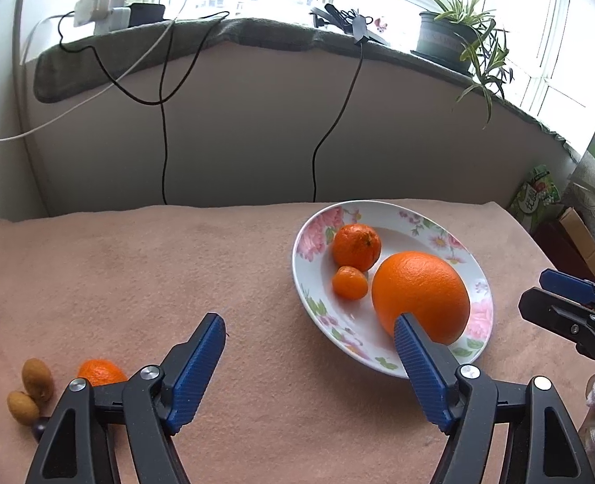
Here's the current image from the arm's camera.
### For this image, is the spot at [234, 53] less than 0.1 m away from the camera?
No

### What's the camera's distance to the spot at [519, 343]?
0.193 m

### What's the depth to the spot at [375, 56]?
0.328 m

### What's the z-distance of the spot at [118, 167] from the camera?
0.343 m

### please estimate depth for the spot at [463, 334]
0.177 m

